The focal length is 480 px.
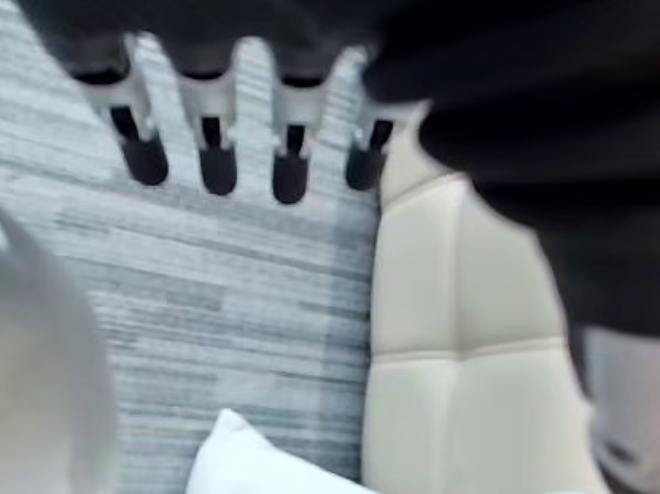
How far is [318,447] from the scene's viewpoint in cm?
56.2

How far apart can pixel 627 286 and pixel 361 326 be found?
577mm

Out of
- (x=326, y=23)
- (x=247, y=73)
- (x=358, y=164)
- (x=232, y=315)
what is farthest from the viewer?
(x=247, y=73)

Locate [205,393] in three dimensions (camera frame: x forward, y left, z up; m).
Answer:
(0.520, 0.142, -0.167)

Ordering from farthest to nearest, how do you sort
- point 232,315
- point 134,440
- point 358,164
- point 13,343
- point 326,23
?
point 232,315 > point 134,440 > point 358,164 > point 13,343 > point 326,23

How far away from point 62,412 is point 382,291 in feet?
1.508

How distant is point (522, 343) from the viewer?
373 mm

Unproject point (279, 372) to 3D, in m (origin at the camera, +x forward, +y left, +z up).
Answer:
(0.567, 0.063, -0.154)

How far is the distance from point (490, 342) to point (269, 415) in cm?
27.6

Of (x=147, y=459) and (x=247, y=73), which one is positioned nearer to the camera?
(x=147, y=459)

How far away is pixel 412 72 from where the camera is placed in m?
0.059

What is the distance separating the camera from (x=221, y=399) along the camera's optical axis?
1.729 ft

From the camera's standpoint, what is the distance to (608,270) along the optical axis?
6.9 cm

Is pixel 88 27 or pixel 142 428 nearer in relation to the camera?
pixel 88 27

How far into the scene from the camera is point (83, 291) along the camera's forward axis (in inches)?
19.44

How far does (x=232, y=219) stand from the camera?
598 mm

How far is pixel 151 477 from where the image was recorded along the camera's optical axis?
469mm

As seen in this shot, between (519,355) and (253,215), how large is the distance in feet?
1.189

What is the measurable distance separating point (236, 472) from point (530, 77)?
453 millimetres

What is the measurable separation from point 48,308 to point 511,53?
0.151 m

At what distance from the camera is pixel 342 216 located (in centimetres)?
67.2

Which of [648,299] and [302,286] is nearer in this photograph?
[648,299]

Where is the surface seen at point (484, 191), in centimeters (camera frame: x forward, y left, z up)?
(7.2, -2.2, 0.8)
